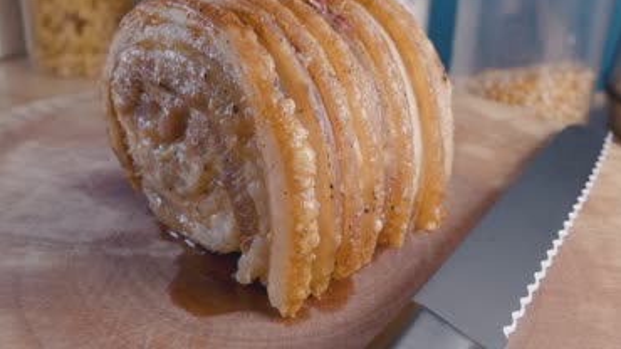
Not the pixel distance, the real one: how far is the spot at (x=143, y=135) from the rolled meat joint at (x=284, y=125)?
A. 3.7 inches B. 0.8 inches C. 0.4 inches D. 1.7 inches
A

is the camera less than 40 inches away from the spot at (x=370, y=222)
A. Yes B. No
A

Which would the camera see as farther away: the spot at (x=307, y=177) or the spot at (x=143, y=135)?
A. the spot at (x=307, y=177) B. the spot at (x=143, y=135)
B

Roughly how far is the spot at (x=370, y=222) from the spot at (x=307, y=177) in the actual scene?
A. 1.1 inches B. 1.9 inches C. 0.6 inches
B

Checking: how far is the rolled meat joint from my camera right now?
A. 9.4 inches B. 17.0 inches
B

